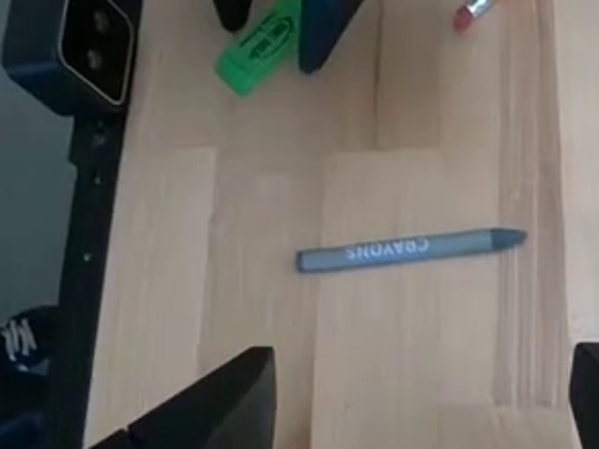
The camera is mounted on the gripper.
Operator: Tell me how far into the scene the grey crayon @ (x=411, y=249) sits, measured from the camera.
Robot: About 25.0cm
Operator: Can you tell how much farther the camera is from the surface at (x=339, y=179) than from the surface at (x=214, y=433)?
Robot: About 19.7cm
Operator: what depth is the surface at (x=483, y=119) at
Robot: About 26.3cm
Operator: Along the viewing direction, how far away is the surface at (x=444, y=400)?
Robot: About 23.5cm
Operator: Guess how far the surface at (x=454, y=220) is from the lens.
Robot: About 25.4cm
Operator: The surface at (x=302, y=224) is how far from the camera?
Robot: About 26.9cm
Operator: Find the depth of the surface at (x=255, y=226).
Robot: About 27.3cm
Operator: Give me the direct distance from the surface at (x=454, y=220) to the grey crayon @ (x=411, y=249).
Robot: About 2.1cm
